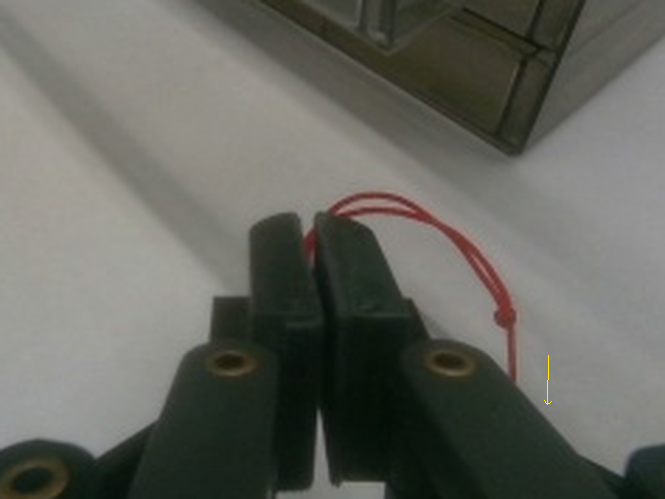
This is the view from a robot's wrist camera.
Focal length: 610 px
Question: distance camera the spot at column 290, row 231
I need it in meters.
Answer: 0.098 m.

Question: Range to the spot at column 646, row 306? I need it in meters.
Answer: 0.164 m.

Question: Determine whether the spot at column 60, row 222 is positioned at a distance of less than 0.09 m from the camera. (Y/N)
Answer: N.

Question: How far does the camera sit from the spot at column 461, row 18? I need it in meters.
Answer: 0.170 m.

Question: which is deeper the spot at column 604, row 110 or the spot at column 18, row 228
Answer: The spot at column 604, row 110.

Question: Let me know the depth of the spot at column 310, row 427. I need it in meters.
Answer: 0.079 m.

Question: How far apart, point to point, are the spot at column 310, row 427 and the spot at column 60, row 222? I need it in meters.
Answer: 0.122 m.

